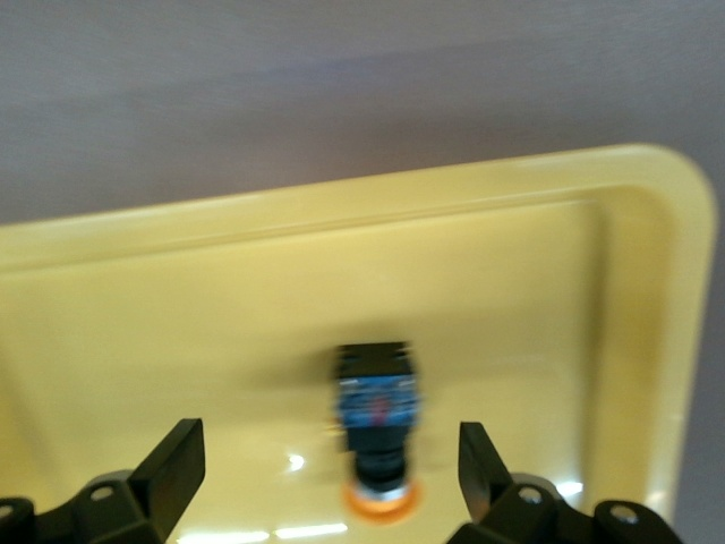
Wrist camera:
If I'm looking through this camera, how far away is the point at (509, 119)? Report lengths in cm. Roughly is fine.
17
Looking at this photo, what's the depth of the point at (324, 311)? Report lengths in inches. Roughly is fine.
8
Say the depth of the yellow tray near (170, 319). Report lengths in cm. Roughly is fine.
20
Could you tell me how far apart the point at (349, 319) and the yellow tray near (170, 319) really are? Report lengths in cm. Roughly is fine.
8
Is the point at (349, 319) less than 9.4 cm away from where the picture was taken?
no
